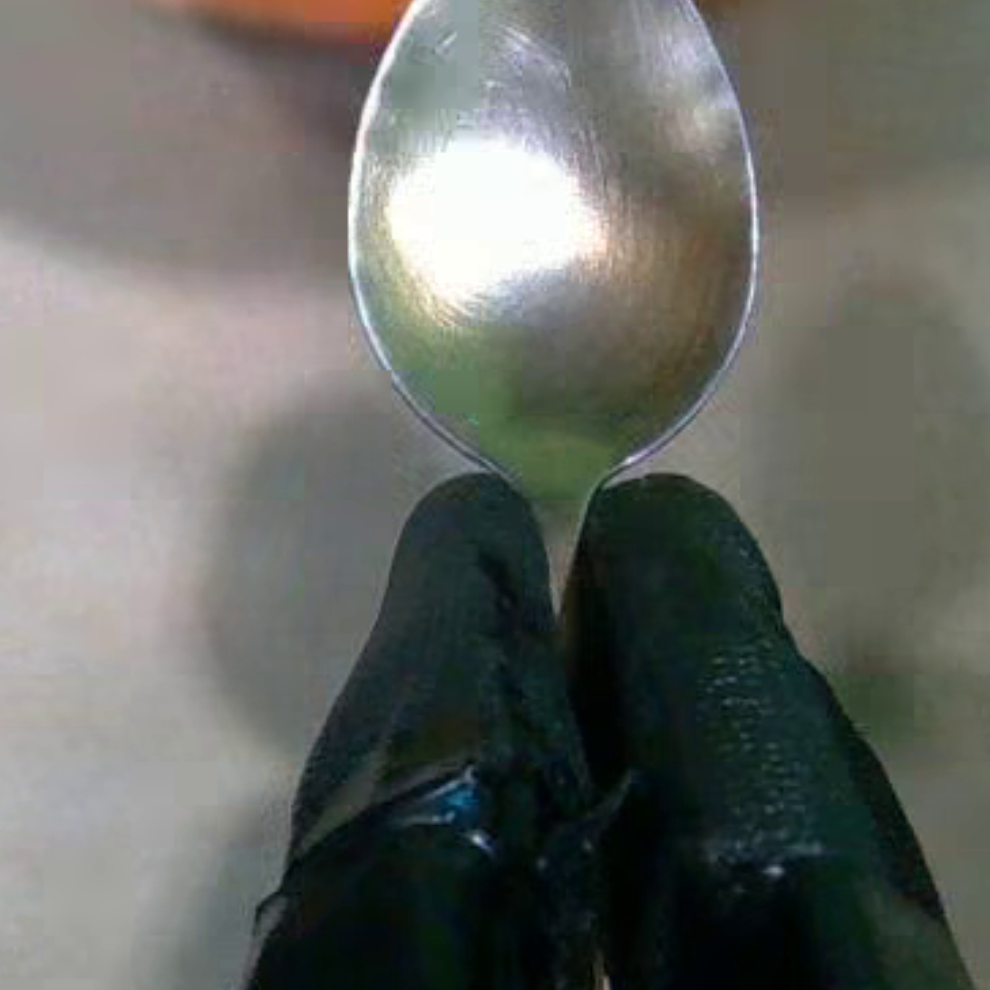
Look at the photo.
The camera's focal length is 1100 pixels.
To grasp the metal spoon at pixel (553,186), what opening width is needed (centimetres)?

I'd estimate 4.6 centimetres.

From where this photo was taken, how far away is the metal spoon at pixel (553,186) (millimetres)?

Around 109 millimetres.

